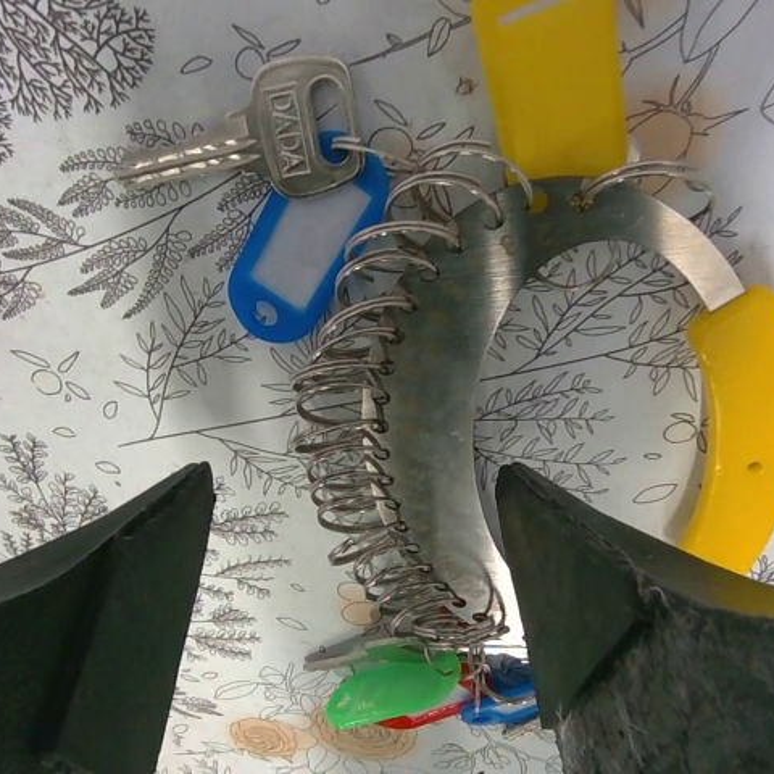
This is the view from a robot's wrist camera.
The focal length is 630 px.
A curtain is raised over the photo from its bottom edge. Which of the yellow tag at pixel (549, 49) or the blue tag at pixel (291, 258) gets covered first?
the blue tag
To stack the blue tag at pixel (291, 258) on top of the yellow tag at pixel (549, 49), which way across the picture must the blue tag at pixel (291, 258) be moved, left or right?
right
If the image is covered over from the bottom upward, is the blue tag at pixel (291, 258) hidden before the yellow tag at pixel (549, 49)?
yes
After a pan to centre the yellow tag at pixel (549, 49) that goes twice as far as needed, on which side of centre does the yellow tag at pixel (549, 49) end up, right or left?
left
